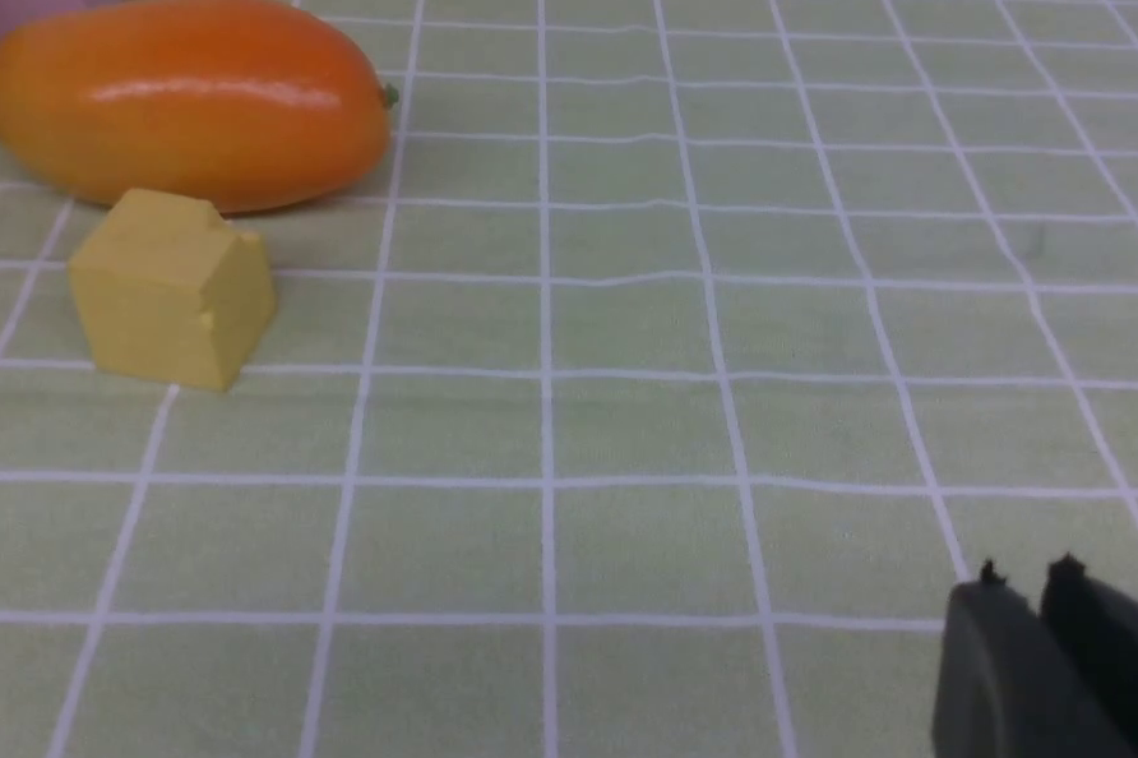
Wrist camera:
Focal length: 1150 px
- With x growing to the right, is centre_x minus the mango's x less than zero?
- No.
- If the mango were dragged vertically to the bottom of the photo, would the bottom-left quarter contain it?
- Yes.
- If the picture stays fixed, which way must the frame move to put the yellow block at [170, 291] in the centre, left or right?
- Left.
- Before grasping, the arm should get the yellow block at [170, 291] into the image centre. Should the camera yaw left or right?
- Left.
